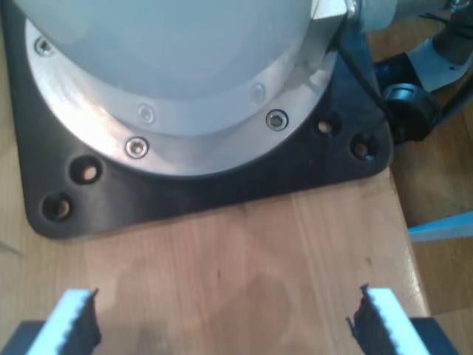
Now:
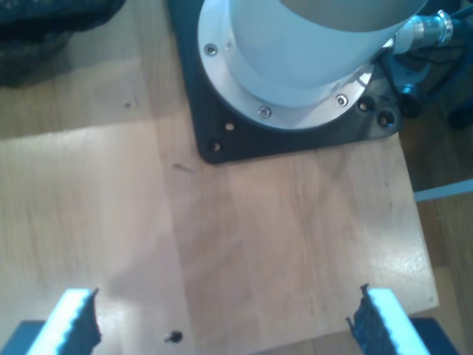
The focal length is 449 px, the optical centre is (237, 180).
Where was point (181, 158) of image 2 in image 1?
[5, 232]
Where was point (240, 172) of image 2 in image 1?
[106, 251]
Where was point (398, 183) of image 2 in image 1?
[392, 257]
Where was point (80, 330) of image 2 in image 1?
on the gripper
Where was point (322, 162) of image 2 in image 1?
[253, 226]
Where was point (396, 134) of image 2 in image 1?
[386, 171]
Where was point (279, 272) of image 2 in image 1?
out of view
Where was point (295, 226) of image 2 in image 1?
[204, 345]
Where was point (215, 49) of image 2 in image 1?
[46, 44]
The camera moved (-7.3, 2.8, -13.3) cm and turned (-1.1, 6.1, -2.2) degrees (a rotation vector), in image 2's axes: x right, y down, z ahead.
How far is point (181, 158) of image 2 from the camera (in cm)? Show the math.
Same point in image 1: (5, 232)
Lens distortion: small
Without the rotation = (5, 232) rotated by (1.1, -6.1, 2.2) degrees = (-61, 216)
Shift in x = -61 − 181 = -242 px
Pixels from centre = -61 − 237 = -298 px
Depth = (focal length × move right − pixels from centre × move ahead) ÷ shift = (449 × (-7.3) − (-298) × (-13.3)) ÷ (-242) = (-3277.7 − 3963.4) ÷ (-242) = -7241.1 ÷ (-242) = 29.9 cm
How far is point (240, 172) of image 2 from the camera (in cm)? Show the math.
Same point in image 1: (106, 251)
Lens distortion: small
Without the rotation = (106, 251) rotated by (1.1, -6.1, 2.2) degrees = (50, 239)
Shift in x = 50 − 240 = -190 px
Pixels from centre = 50 − 237 = -187 px
Depth = (focal length × move right − pixels from centre × move ahead) ÷ shift = (449 × (-7.3) − (-187) × (-13.3)) ÷ (-190) = (-3277.7 − 2487.1) ÷ (-190) = -5764.8 ÷ (-190) = 30.3 cm
